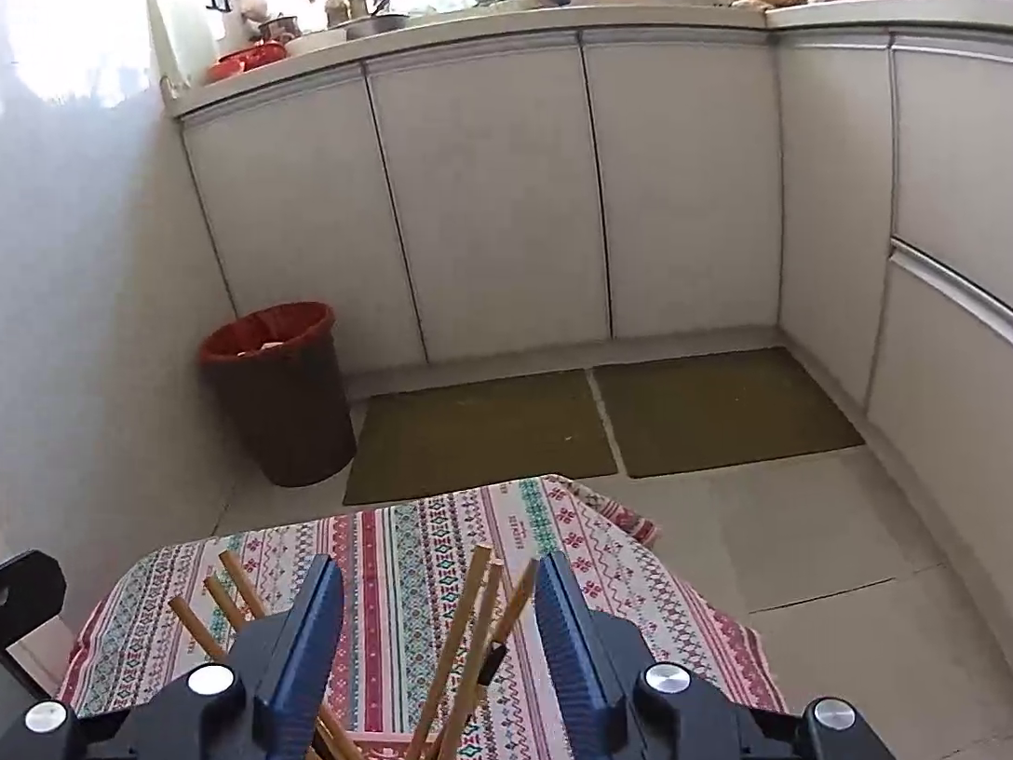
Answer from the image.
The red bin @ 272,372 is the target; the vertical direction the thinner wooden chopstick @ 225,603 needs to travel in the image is up.
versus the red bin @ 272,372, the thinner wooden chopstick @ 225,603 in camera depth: closer
